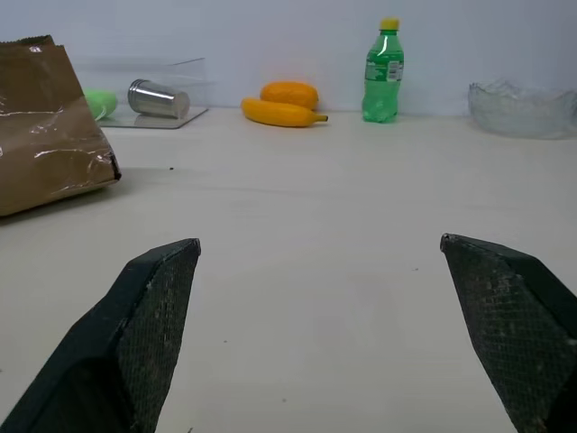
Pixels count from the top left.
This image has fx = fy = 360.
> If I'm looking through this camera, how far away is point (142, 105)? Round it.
61 cm.
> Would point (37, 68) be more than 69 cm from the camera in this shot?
No.
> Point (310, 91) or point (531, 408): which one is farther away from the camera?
Point (310, 91).
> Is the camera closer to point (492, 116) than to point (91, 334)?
No.
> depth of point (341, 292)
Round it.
21 cm.
